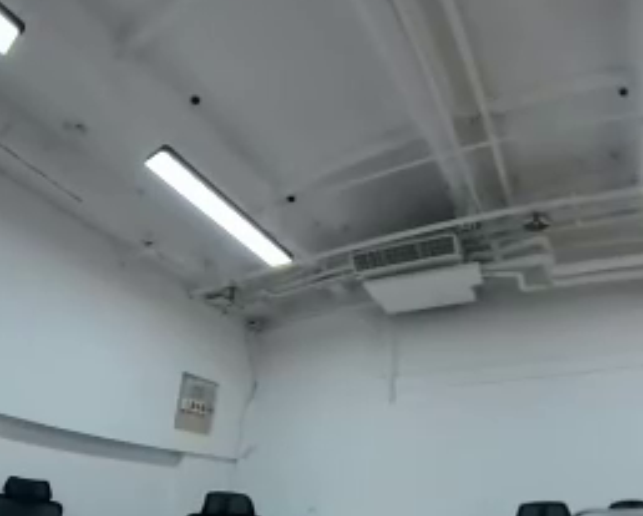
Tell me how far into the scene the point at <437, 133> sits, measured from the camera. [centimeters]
248.4

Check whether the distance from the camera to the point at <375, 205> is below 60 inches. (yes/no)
no

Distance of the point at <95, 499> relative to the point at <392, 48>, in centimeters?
373.9

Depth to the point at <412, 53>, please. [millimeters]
2107

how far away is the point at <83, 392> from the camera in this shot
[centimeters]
277.8

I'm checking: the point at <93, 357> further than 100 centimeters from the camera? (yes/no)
yes

